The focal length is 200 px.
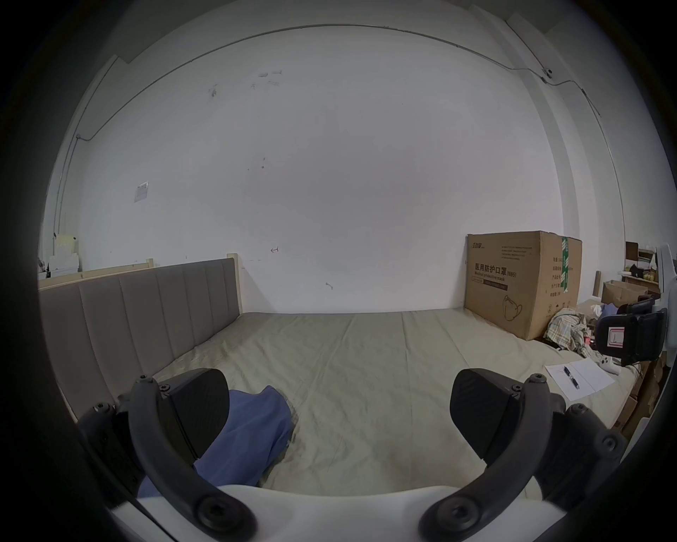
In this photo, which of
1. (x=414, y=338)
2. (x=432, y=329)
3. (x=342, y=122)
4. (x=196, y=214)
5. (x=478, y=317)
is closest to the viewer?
(x=414, y=338)

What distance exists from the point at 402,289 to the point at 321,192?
2.499 ft

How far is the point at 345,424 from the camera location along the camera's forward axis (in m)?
0.367

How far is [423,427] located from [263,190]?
52.93 inches

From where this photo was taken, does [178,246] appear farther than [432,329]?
Yes

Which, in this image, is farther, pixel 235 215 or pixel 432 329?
pixel 235 215

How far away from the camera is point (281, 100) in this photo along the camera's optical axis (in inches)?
41.11

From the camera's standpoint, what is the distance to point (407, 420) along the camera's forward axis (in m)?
0.361

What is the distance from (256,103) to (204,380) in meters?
1.707

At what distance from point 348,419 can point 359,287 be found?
2.799 feet

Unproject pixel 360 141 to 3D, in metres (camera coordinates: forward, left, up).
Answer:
(1.079, -0.134, 0.816)

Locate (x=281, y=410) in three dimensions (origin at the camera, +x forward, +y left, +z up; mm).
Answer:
(385, 135, -327)

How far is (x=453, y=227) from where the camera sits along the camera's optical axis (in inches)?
44.54

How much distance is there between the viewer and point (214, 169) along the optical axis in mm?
1115

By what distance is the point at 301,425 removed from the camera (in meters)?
0.361

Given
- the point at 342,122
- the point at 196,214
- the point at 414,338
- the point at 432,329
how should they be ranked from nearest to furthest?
the point at 414,338, the point at 432,329, the point at 342,122, the point at 196,214

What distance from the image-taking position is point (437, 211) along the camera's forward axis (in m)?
1.123

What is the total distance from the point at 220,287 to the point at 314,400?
0.792 meters

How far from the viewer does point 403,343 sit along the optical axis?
0.757 m

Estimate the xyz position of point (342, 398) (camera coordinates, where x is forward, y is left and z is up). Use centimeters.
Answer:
(45.7, -1.1, -33.4)

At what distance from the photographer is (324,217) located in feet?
3.761

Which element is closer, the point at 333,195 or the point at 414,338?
the point at 414,338

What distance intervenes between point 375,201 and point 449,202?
1.603 ft
